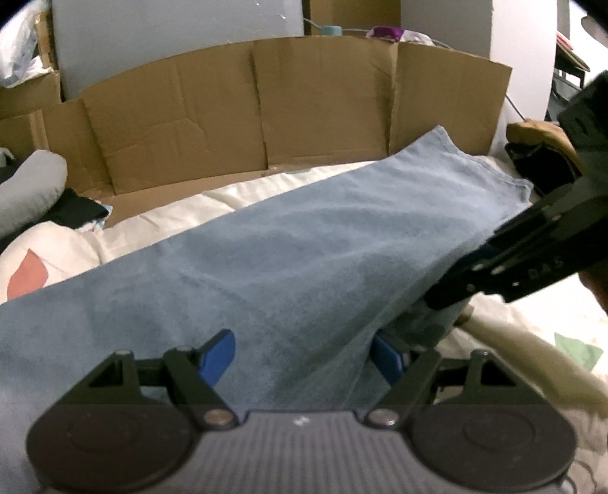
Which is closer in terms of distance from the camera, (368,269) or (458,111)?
(368,269)

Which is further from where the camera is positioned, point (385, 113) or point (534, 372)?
point (385, 113)

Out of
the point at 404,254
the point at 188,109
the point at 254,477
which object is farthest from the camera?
the point at 188,109

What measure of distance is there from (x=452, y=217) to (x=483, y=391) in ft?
0.90

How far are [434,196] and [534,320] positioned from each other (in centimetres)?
19.4

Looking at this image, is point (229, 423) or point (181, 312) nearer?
point (229, 423)

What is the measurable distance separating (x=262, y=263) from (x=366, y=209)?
0.13 metres

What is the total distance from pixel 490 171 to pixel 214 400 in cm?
45.8

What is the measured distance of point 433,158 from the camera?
1.238 ft

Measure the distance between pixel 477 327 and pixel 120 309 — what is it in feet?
0.97

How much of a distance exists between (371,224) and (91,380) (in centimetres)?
26.8

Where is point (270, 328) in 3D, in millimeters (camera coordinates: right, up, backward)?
(-23, -44, -201)

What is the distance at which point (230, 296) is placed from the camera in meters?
0.22

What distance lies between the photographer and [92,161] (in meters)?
0.36

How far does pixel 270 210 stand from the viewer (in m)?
0.29

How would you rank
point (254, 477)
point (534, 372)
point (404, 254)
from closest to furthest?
1. point (254, 477)
2. point (534, 372)
3. point (404, 254)

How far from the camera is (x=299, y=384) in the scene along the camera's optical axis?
6.81 inches

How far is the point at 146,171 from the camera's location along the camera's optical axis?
38.8cm

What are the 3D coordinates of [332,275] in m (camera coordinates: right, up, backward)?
(0.024, -0.007, -0.228)

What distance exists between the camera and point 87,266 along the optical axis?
0.805 ft

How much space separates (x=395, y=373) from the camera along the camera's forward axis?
99mm

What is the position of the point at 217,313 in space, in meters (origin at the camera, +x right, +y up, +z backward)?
(-0.065, -0.035, -0.208)

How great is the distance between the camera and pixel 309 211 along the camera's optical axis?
29.6cm
